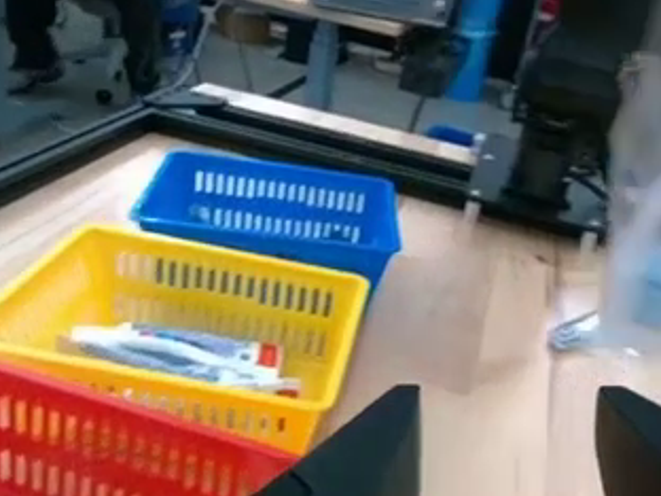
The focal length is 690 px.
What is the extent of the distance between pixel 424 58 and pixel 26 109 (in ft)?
5.483

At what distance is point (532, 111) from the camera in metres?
0.573

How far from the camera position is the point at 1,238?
479mm

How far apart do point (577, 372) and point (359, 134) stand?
1.344ft

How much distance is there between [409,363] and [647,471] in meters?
0.329

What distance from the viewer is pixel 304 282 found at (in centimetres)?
37.8

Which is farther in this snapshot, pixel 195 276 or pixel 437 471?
pixel 195 276

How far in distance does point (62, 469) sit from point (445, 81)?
1.895 metres

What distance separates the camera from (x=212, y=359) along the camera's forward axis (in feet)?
1.189

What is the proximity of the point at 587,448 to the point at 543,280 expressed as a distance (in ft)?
0.616

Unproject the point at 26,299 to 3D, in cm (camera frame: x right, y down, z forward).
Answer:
(-13.7, 2.5, 34.1)

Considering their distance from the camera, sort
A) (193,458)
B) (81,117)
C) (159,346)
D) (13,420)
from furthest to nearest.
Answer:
(81,117)
(159,346)
(13,420)
(193,458)

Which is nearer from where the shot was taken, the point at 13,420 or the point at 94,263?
the point at 13,420

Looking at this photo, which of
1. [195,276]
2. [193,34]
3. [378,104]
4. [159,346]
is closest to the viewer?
[159,346]

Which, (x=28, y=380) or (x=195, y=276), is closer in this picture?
(x=28, y=380)

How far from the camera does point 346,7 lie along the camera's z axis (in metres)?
1.912

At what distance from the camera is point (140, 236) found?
38.7cm

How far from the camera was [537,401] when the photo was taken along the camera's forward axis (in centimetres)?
38.3

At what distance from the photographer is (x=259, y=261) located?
14.89 inches

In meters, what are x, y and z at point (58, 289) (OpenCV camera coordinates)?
(-0.132, 0.022, 0.367)

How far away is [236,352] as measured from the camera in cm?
37.5

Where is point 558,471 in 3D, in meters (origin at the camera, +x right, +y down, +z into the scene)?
(0.117, 0.115, 0.332)

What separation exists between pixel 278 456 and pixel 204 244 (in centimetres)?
16.2
